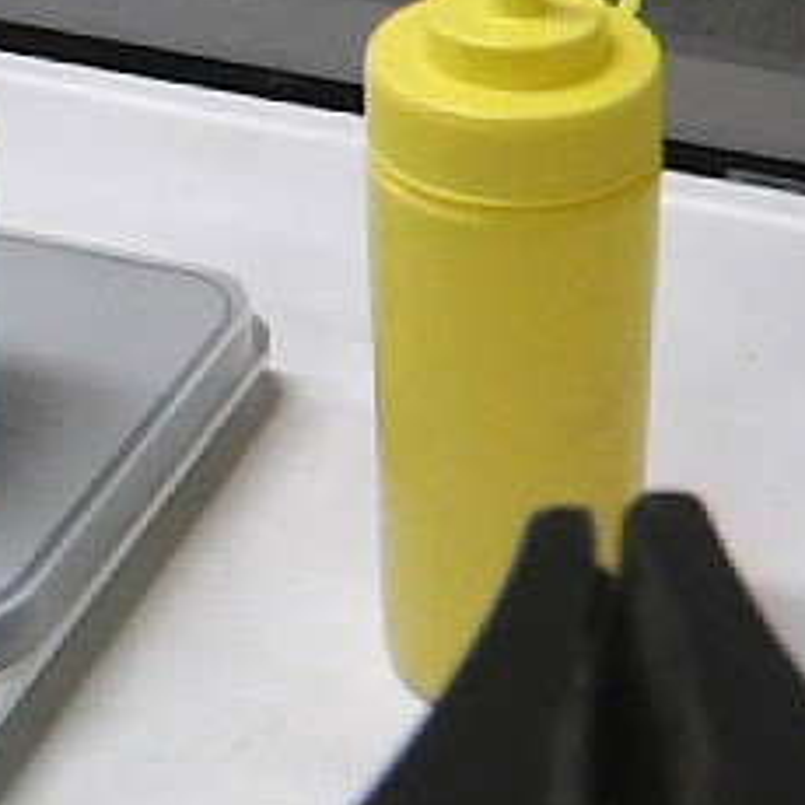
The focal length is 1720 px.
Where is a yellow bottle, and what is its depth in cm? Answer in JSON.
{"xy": [509, 82], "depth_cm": 33.4}
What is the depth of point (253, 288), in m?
0.555
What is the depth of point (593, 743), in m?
0.087
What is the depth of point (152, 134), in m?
0.640
